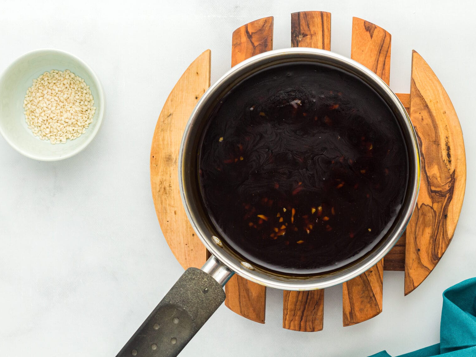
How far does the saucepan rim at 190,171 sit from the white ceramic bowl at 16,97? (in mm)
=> ~176 mm
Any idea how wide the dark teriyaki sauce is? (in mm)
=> ~132 mm
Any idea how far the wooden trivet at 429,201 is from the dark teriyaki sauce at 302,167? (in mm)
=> ~101 mm
